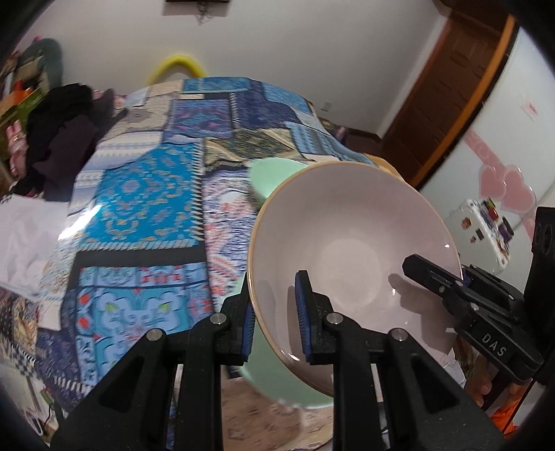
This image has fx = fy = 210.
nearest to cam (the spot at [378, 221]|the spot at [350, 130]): the spot at [378, 221]
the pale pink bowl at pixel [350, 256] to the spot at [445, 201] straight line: 127.4 cm
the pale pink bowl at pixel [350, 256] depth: 14.2 cm
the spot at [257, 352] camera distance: 17.6 cm
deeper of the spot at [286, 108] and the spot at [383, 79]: the spot at [383, 79]
